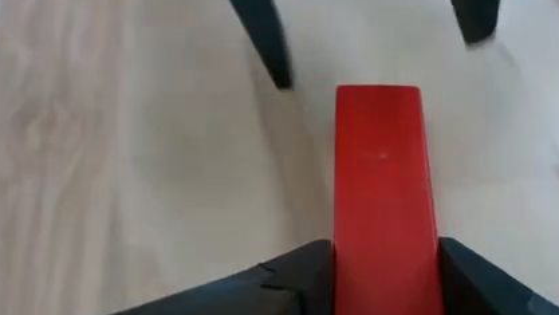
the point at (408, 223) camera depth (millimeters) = 99
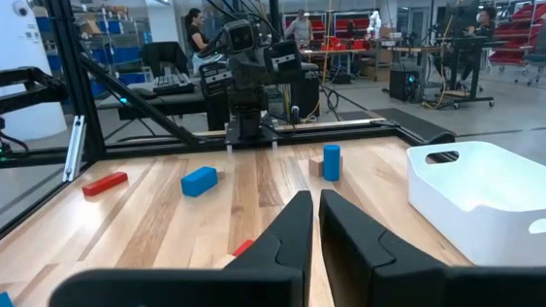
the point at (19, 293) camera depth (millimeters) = 355
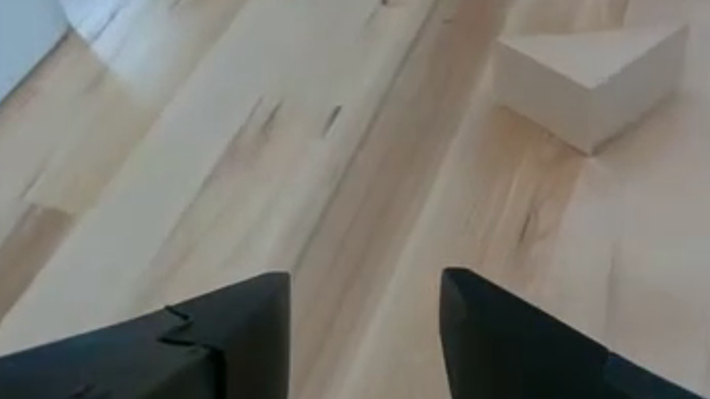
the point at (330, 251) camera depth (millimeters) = 222
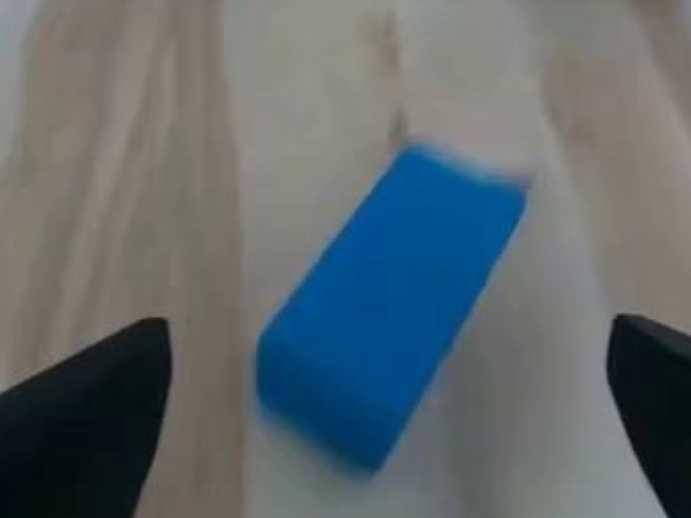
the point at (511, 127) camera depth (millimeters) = 196
